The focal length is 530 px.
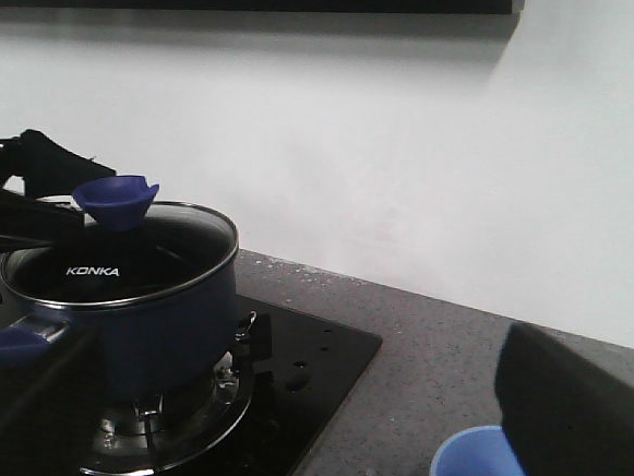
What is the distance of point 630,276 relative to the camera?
491 mm

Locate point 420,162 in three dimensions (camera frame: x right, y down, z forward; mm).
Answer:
(104, -77, 538)

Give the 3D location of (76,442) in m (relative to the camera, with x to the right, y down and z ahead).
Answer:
(-0.045, 0.038, 0.102)

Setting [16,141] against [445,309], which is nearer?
[16,141]

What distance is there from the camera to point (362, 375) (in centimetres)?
49.3

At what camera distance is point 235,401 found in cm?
44.6

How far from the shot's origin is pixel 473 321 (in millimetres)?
561

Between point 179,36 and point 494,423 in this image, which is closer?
point 494,423

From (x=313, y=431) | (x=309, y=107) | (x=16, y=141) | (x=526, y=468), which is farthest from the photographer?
(x=309, y=107)

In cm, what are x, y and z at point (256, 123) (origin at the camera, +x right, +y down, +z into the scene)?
(-7.0, -13.2, 61.4)

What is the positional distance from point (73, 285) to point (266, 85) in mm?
328

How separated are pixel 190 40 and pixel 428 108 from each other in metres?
0.29

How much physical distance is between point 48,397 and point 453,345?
47.8 cm

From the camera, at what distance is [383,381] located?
485 mm

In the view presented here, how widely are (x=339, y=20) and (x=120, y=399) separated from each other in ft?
1.28

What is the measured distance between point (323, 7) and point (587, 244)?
12.60 inches

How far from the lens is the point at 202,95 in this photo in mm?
634

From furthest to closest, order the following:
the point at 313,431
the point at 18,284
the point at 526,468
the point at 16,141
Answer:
the point at 313,431 > the point at 16,141 > the point at 18,284 > the point at 526,468

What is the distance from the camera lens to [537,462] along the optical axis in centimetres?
10.4

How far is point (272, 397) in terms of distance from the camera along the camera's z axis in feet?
1.51

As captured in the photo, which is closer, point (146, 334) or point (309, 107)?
point (146, 334)

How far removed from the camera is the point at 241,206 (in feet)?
2.23

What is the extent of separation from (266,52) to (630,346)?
466 millimetres
